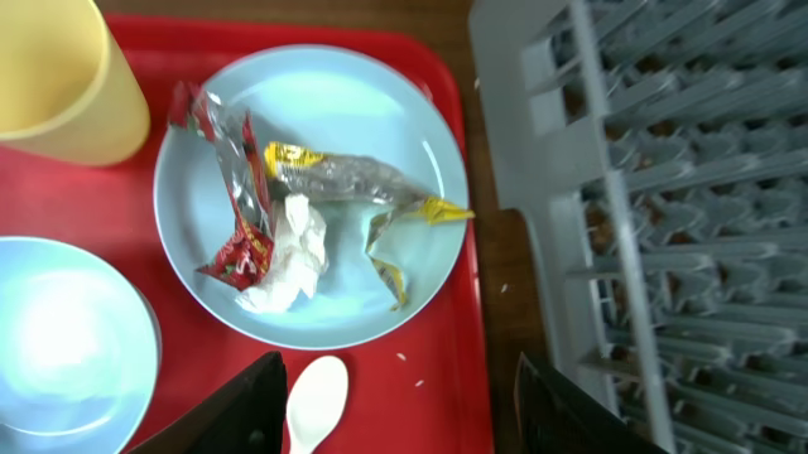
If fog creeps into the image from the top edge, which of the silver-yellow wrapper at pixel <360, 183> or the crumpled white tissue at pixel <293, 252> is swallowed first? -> the silver-yellow wrapper
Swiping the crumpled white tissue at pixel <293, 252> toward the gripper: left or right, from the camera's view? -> right
